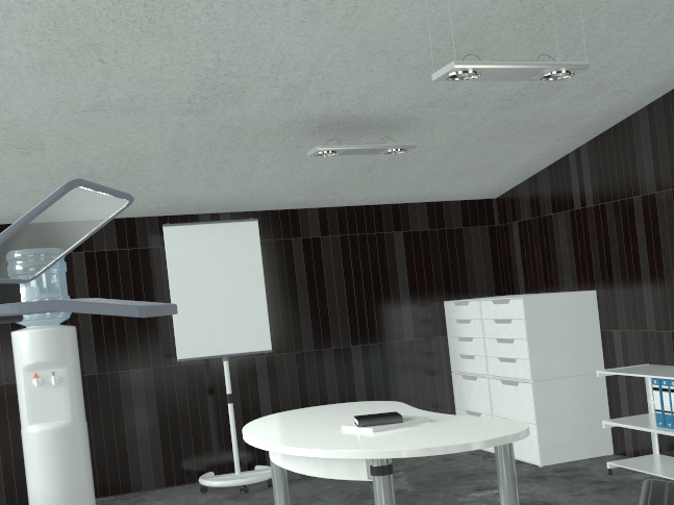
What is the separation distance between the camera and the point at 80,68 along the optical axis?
165 inches

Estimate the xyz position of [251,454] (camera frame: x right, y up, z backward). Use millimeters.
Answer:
(-642, -1523, -6931)

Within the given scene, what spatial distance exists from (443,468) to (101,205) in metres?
5.42

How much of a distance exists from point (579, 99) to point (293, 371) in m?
2.99

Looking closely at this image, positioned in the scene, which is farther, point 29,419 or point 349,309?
point 349,309

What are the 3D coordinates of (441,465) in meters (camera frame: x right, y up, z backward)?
(0.75, -1.54, -6.58)

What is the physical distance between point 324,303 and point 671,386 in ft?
9.34

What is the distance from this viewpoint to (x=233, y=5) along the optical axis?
12.5 feet

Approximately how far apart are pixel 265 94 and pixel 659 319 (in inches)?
114

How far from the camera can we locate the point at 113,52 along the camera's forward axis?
161 inches

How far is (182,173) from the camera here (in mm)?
5904

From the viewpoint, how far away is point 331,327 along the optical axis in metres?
7.18

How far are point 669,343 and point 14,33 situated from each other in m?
4.14

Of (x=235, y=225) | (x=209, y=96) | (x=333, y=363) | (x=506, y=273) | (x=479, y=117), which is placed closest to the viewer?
(x=209, y=96)

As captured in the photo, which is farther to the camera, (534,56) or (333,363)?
(333,363)

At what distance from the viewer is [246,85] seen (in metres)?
4.64

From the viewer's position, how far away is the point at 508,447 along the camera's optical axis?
3448 mm

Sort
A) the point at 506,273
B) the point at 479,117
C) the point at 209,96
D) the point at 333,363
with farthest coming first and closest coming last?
the point at 506,273
the point at 333,363
the point at 479,117
the point at 209,96

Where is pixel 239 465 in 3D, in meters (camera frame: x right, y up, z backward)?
(-0.69, -1.51, -6.50)

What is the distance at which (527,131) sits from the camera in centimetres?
600

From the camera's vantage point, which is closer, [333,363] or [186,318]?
[186,318]

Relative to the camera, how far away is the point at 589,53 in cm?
480

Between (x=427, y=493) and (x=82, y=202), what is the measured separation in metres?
4.76
